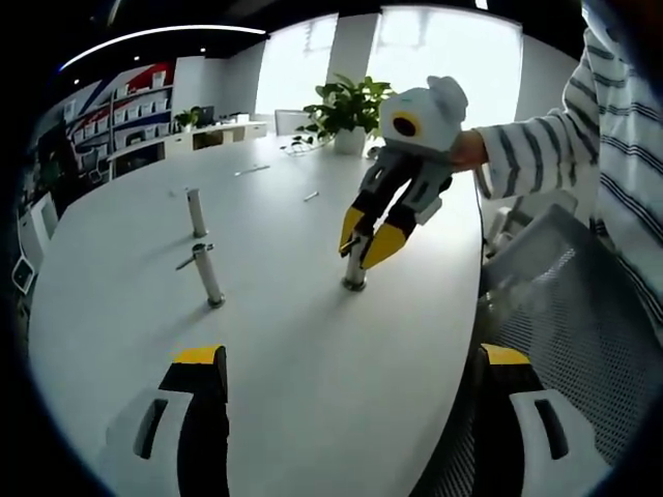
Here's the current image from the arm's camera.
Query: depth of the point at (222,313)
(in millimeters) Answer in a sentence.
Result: From where the picture was taken, the point at (222,313) is about 175 mm away.
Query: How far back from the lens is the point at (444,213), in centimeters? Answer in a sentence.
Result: The distance from the camera to the point at (444,213) is 45.9 cm.
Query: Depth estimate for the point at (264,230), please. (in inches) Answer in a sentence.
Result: In camera coordinates, the point at (264,230) has a depth of 11.7 in.
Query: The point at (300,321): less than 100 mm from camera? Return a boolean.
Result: False
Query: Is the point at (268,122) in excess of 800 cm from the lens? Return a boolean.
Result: False
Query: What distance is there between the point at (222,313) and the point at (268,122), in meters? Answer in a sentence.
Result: distance from the point at (222,313) to the point at (268,122) is roughly 4.109 m
